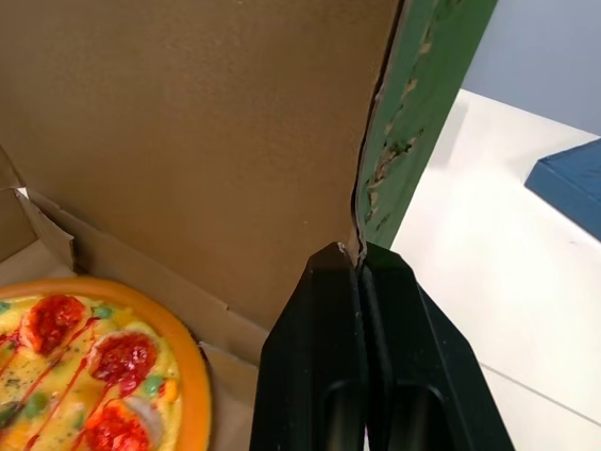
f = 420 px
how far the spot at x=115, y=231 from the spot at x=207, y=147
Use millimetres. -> Close to 117 mm.
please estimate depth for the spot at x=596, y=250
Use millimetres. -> It's roughly 340 mm from the lens.
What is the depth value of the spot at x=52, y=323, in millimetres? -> 223 mm.
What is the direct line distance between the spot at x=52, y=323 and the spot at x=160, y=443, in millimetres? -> Close to 89 mm.
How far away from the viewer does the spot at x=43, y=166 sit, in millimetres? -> It's 226 mm away.
